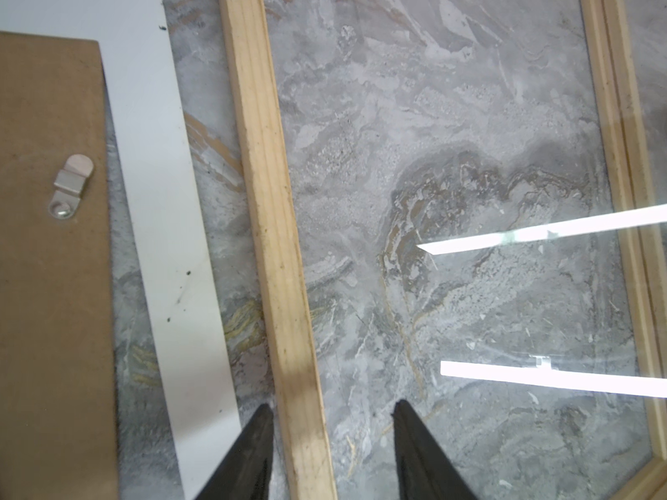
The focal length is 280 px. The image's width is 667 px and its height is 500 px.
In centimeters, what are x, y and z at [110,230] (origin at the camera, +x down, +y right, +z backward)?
(-0.7, -8.6, -10.8)

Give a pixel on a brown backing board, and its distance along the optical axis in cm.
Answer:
(18, 259), 9.5 cm

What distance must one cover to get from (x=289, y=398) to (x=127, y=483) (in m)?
0.065

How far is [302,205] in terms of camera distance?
0.139 meters

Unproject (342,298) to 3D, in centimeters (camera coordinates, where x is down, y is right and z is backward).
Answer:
(2.3, 0.5, -14.2)

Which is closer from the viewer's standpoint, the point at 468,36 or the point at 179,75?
the point at 179,75

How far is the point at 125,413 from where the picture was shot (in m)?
0.104

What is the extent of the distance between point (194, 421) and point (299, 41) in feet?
0.566

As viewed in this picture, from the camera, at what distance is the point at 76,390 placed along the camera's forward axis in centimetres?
9.7

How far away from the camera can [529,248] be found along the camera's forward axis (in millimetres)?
203

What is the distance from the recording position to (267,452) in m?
0.082

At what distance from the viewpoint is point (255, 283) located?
0.127 metres

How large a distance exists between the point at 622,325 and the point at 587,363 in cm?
6.1

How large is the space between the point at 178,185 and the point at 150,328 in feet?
0.179

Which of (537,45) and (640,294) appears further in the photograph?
(640,294)

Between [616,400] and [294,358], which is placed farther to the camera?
[616,400]

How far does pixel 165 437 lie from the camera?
10.8cm

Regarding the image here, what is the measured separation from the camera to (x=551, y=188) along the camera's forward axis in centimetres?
21.9
